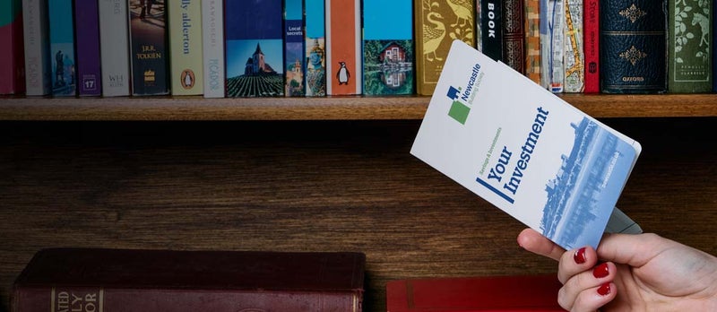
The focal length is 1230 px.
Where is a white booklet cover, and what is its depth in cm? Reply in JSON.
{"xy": [523, 148], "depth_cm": 81.4}
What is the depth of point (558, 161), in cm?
80.9
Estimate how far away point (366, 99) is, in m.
0.856
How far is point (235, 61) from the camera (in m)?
0.877
